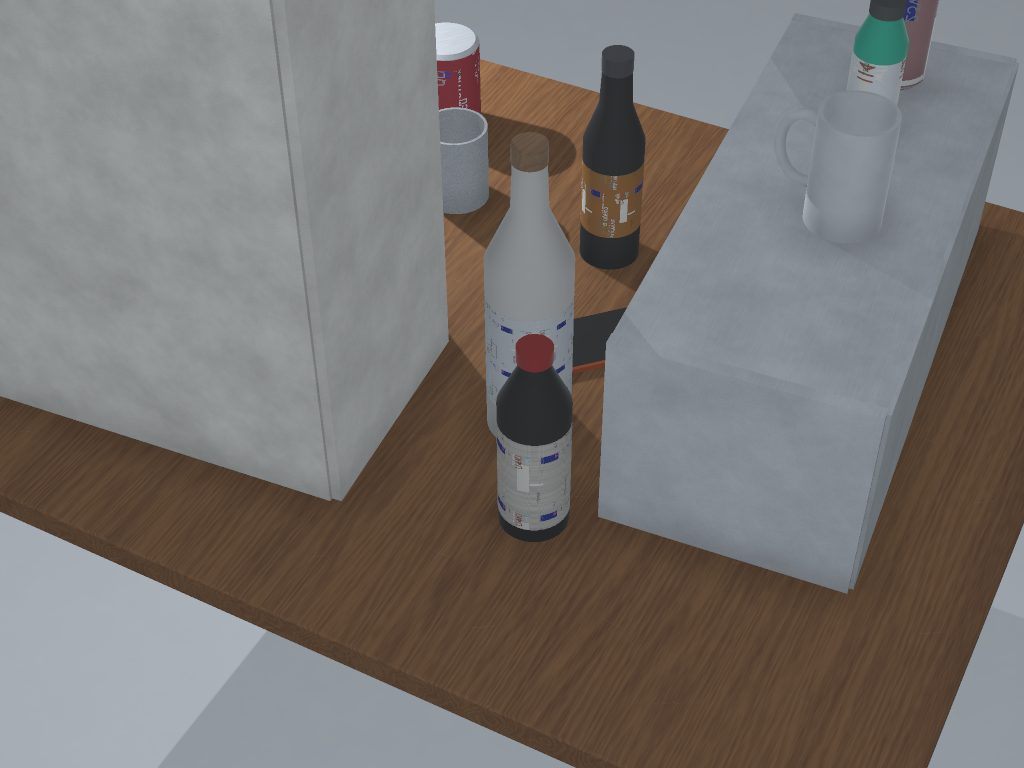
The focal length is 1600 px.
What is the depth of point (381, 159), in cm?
126.5
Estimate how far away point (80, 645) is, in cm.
240.3
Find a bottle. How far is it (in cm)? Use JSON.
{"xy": [880, 50], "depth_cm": 136.6}
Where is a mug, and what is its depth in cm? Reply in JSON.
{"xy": [463, 160], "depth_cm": 163.0}
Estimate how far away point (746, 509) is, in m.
1.286
